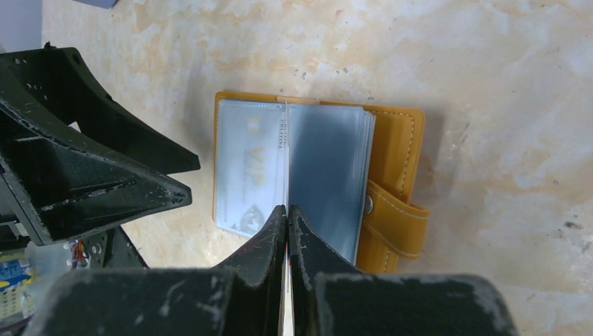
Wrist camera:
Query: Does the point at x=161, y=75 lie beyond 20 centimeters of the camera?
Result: Yep
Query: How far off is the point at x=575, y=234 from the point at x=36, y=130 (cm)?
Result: 24.3 centimeters
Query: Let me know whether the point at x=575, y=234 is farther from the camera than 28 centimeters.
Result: Nope
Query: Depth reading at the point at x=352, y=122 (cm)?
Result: 14.7 centimeters
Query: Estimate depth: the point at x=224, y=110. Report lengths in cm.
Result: 21.1 centimeters
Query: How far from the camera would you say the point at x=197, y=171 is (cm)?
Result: 26.2 centimeters
